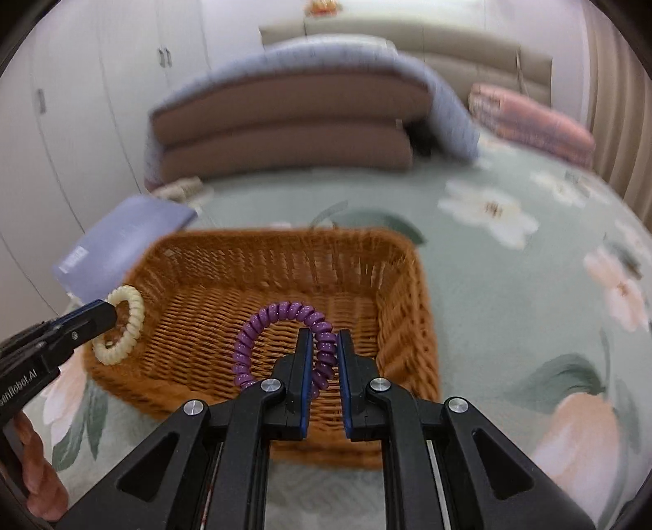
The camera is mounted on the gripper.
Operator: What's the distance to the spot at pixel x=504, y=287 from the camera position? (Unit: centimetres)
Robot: Roughly 24.0cm.
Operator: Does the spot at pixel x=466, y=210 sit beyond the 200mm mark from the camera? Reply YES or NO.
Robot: YES.
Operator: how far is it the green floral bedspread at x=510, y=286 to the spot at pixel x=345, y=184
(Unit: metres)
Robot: Roughly 0.322m.
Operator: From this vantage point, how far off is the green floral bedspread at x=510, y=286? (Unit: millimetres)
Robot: Roughly 240mm.
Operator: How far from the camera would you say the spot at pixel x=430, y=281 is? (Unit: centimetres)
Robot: Roughly 26.0cm.
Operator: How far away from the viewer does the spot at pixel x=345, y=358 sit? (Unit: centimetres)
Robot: Roughly 9.4cm.
